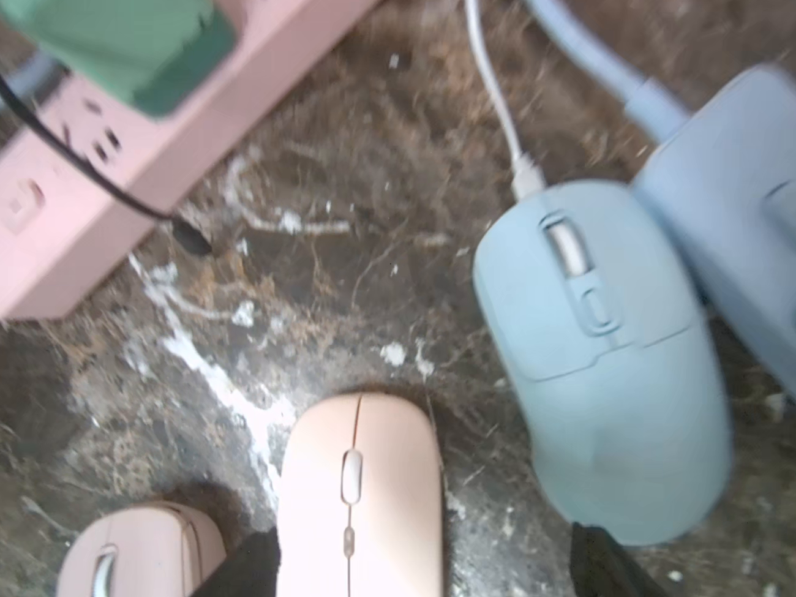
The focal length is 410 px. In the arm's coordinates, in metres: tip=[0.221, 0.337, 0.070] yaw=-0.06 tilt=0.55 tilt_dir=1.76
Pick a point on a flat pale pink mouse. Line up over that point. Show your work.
Flat pale pink mouse: pixel (362, 511)
Going straight down, the gripper lands at: (446, 490)
Gap right in the picture ~ -0.027 m
Gap up in the picture ~ -0.006 m
Picture right, in the arm's axes = (cos(yaw), sin(yaw)) = (cos(-0.06), sin(-0.06)) = (0.998, -0.060)
Picture up, in the arm's axes = (-sin(yaw), cos(yaw)) = (0.060, 0.998)
Move = gap right * picture right + gap up * picture up = -0.027 * (0.998, -0.060) + (-0.006) * (0.060, 0.998) = (-0.027, -0.004) m
New position = tip + move = (0.221, 0.337) + (-0.027, -0.004) = (0.194, 0.333) m
Distance to move = sqrt((-0.027)**2 + (-0.004)**2) = 0.027 m
Already lined up (within 0.02 m)? 0.027 >= 0.02, so no
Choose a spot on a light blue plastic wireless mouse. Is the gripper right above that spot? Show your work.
Light blue plastic wireless mouse: pixel (604, 367)
Going straight down, the gripper lands at: (446, 490)
Gap right in the picture ~ 0.045 m
Gap up in the picture ~ 0.039 m
Picture right, in the arm's axes = (cos(yaw), sin(yaw)) = (cos(-0.06), sin(-0.06)) = (0.998, -0.060)
Picture up, in the arm's axes = (-sin(yaw), cos(yaw)) = (0.060, 0.998)
Move = gap right * picture right + gap up * picture up = 0.045 * (0.998, -0.060) + 0.039 * (0.060, 0.998) = (0.047, 0.036) m
New position = tip + move = (0.221, 0.337) + (0.047, 0.036) = (0.268, 0.373) m
Distance to move = sqrt(0.047**2 + 0.036**2) = 0.059 m
Lined up (within 0.02 m)? 0.059 >= 0.02, so no
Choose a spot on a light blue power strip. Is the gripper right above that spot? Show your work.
Light blue power strip: pixel (781, 208)
Going straight down, the gripper lands at: (446, 490)
Gap right in the picture ~ 0.092 m
Gap up in the picture ~ 0.080 m
Picture right, in the arm's axes = (cos(yaw), sin(yaw)) = (cos(-0.06), sin(-0.06)) = (0.998, -0.060)
Picture up, in the arm's axes = (-sin(yaw), cos(yaw)) = (0.060, 0.998)
Move = gap right * picture right + gap up * picture up = 0.092 * (0.998, -0.060) + 0.080 * (0.060, 0.998) = (0.097, 0.074) m
New position = tip + move = (0.221, 0.337) + (0.097, 0.074) = (0.318, 0.411) m
Distance to move = sqrt(0.097**2 + 0.074**2) = 0.122 m
Lined up (within 0.02 m)? 0.122 >= 0.02, so no
